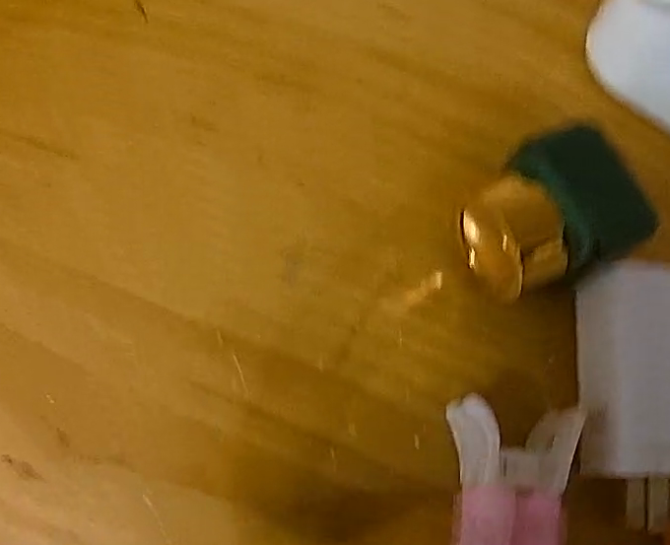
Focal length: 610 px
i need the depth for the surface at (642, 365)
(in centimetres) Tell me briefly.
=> The surface at (642, 365) is at a depth of 13.3 centimeters.
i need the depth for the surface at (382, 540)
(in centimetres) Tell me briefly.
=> The surface at (382, 540) is at a depth of 14.4 centimeters.
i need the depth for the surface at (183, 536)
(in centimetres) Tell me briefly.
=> The surface at (183, 536) is at a depth of 14.2 centimeters.
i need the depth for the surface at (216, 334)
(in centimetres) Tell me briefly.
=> The surface at (216, 334) is at a depth of 15.9 centimeters.
